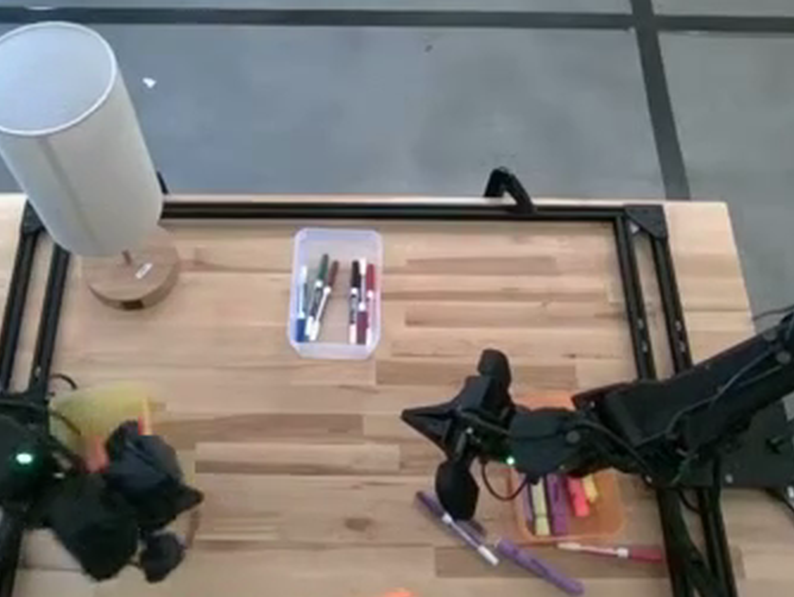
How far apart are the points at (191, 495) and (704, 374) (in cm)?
56.0
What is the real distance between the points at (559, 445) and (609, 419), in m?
0.091
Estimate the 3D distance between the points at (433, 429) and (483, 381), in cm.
9.4
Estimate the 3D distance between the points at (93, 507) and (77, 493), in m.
0.029
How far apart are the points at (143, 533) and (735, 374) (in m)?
0.612
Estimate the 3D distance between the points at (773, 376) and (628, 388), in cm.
12.5
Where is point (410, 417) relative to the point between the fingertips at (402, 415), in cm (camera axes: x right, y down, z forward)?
0.7, 0.1, -1.3
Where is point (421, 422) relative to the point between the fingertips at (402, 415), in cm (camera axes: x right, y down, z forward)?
1.9, 0.5, -2.5
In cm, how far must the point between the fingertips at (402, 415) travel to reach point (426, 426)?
4.1
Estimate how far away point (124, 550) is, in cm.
71.5
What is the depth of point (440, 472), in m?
0.780
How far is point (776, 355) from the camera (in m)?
0.687
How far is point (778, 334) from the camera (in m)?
0.689
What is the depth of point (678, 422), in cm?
72.4
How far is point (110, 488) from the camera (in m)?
0.783
